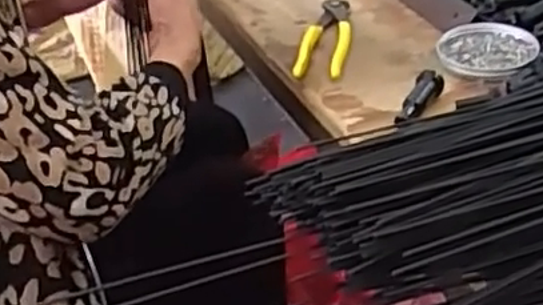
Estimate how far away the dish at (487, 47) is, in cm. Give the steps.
Endpoints: (434, 49), (541, 50)
Real size ~ 10.0 cm
Size in the image = sqrt((541 - 434)**2 + (50 - 49)**2) = 107 px
Focal length ~ 820 px
Depth = focal length * real size / size in the image = 820 * 10.0 / 107 = 76.6 cm
